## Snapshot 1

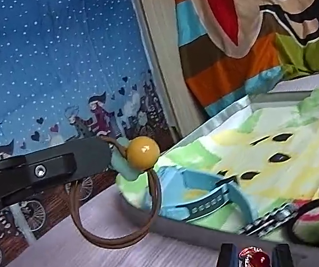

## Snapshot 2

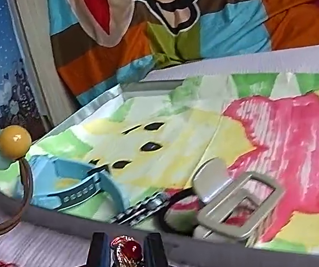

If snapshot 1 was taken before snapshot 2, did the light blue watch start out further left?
no
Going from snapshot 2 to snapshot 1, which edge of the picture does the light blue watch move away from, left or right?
left
